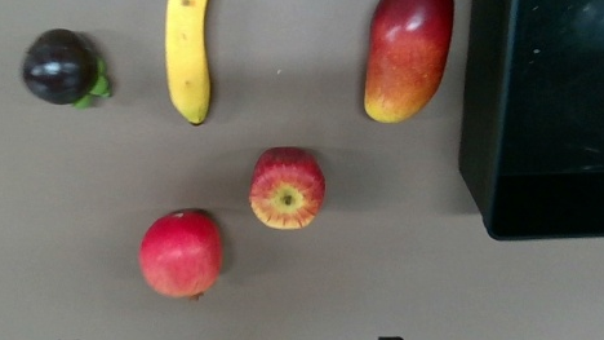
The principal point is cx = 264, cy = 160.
### Assuming the axes x right, y down, z forward, what is the location of the apple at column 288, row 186 in inches relative to the camera?
(0.8, 0.9, 16.6)

